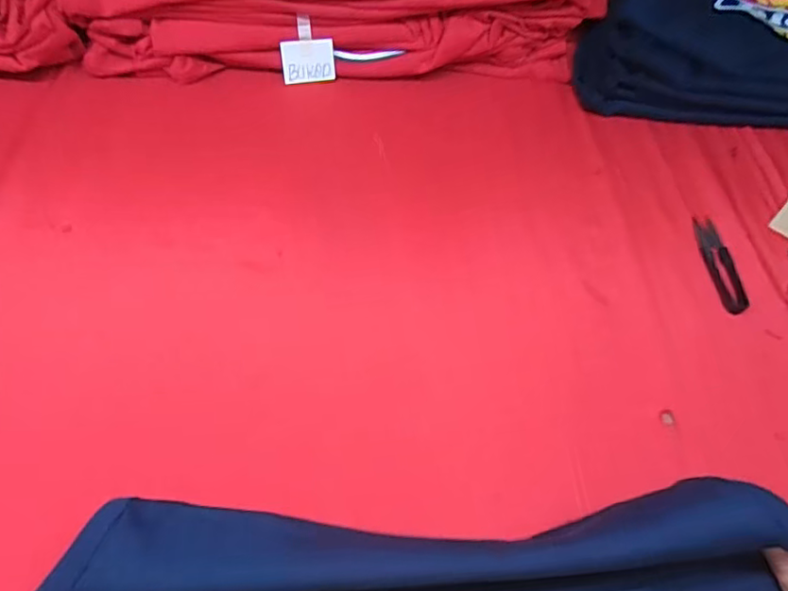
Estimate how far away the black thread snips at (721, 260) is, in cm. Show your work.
Edge pixels: (699, 218), (740, 314)
Real size ≈ 9.0 cm
Size in the image = √((740 − 699)² + (314 − 218)²) = 104 px
Focal length ≈ 570 px
Distance = focal length × real size ÷ size in the image = 570 × 9.0 ÷ 104 = 49.3 cm
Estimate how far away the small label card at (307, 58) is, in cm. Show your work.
Edge pixels: (281, 64), (334, 59)
Real size ≈ 5.6 cm
Size in the image = √((334 − 281)² + (64 − 59)²) = 53 px
Distance = focal length × real size ÷ size in the image = 570 × 5.6 ÷ 53 = 60.2 cm
